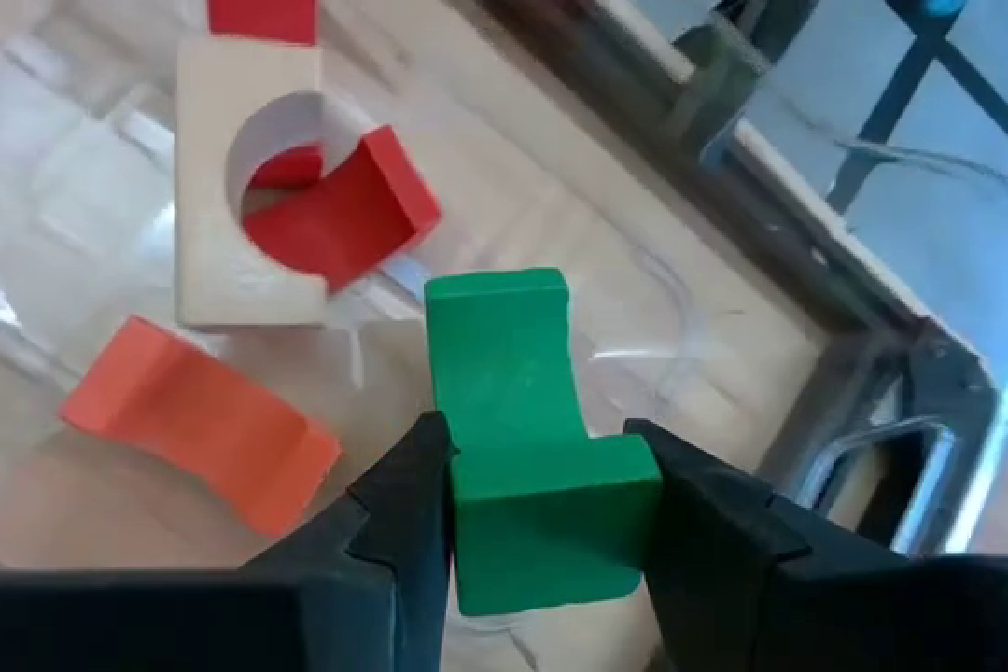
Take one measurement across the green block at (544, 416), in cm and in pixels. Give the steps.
Physical size ~ 5.9 cm
Opposite edges: (527, 270), (567, 603)
Apparent size = sqrt((567 - 527)**2 + (603 - 270)**2) = 335 px
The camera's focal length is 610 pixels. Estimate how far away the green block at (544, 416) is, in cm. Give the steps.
Depth = focal length * physical size / apparent size = 610 * 5.9 / 335 = 10.7 cm
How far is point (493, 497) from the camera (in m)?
0.084
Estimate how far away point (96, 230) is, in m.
0.169
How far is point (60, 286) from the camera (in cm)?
16.6
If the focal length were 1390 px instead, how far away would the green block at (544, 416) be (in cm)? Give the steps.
Depth = focal length * physical size / apparent size = 1390 * 5.9 / 335 = 24.5 cm
